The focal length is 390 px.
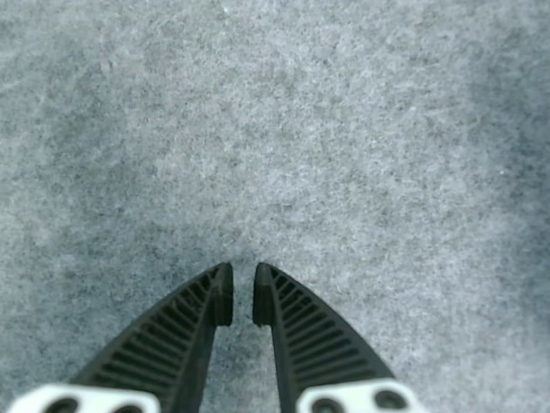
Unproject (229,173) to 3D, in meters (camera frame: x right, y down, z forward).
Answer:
(-0.015, -0.011, 0.151)

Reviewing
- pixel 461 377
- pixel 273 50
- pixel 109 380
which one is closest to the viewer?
pixel 109 380

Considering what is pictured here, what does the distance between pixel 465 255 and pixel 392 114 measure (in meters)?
0.06

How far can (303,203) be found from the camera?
145 mm

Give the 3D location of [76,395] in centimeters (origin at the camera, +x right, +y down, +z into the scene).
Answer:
(-3.6, 3.6, 7.3)

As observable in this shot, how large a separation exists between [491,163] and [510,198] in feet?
0.04

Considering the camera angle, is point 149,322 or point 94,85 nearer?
point 149,322

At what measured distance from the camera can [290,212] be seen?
0.478 ft

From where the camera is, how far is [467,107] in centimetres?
14.0

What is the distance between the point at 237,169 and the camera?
0.495ft

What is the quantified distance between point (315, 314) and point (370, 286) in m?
0.04

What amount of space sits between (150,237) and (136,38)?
0.08m

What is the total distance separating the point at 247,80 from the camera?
154 millimetres

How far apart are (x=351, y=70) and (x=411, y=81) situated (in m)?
0.02

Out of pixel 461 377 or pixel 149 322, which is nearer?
pixel 149 322

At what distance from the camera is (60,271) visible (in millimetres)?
157

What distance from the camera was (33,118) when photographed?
16.6 centimetres

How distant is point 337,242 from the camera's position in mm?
142

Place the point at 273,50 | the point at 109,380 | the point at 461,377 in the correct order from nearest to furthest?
1. the point at 109,380
2. the point at 461,377
3. the point at 273,50

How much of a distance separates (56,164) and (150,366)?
111 mm

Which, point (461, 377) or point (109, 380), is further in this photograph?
point (461, 377)

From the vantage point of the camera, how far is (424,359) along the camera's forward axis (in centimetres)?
13.3

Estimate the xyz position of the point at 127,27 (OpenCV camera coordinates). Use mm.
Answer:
(-59, -73, 165)
